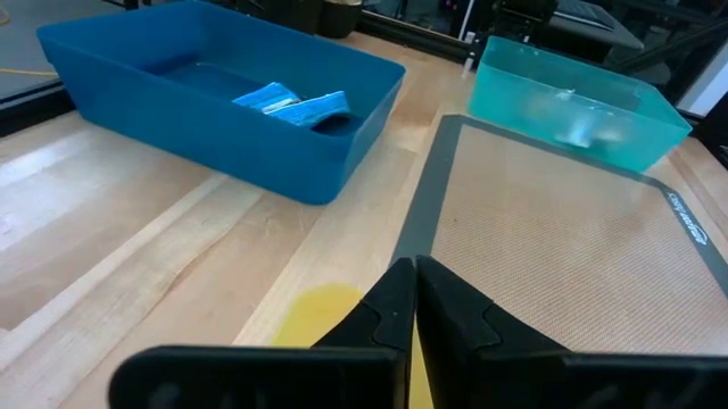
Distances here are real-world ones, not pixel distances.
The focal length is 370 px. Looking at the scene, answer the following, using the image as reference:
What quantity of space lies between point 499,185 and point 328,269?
0.212m

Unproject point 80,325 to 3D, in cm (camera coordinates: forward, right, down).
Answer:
(18.3, -14.5, 5.9)

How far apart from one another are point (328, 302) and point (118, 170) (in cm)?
19.0

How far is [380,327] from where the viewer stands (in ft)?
0.209

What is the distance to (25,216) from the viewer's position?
0.225 m

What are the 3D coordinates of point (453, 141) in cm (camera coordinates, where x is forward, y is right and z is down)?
(42.2, 9.8, -7.7)

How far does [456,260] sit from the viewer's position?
0.898ft

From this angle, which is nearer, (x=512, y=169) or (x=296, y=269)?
(x=296, y=269)

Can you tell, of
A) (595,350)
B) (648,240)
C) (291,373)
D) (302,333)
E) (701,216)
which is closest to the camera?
(291,373)

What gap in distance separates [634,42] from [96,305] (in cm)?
110.1

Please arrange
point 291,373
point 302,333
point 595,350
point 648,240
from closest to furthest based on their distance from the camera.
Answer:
point 291,373
point 302,333
point 595,350
point 648,240

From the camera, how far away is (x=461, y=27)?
0.881 m

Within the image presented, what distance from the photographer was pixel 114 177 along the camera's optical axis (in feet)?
0.874

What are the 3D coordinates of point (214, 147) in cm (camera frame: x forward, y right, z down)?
(27.8, -11.6, -4.6)

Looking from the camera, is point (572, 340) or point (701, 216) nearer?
point (572, 340)

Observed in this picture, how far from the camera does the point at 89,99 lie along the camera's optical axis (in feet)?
0.950

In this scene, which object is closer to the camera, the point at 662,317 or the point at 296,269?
the point at 296,269

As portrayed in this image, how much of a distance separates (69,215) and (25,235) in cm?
2.4

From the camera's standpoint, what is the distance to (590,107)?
43.3cm

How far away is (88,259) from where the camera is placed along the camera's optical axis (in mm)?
212

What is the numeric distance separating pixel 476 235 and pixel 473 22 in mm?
740

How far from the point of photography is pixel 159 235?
0.236 m

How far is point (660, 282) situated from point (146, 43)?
515 mm
